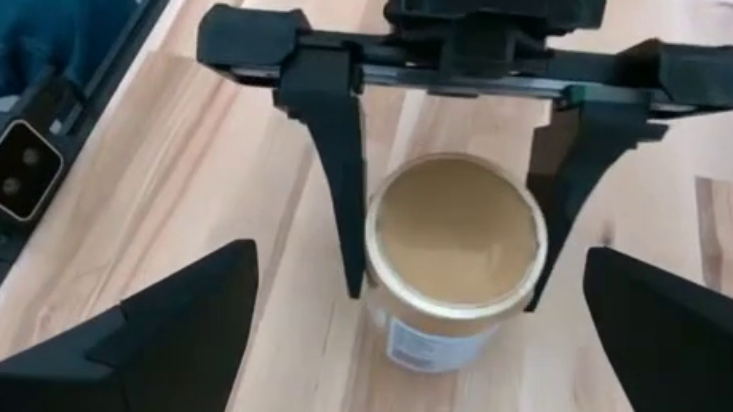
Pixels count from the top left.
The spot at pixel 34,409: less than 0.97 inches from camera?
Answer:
No.
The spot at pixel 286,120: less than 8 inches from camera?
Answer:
No.
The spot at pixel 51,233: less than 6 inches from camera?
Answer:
No.
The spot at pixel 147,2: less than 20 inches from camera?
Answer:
Yes.
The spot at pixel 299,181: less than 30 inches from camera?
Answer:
Yes.
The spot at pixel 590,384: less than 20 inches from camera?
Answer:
Yes.
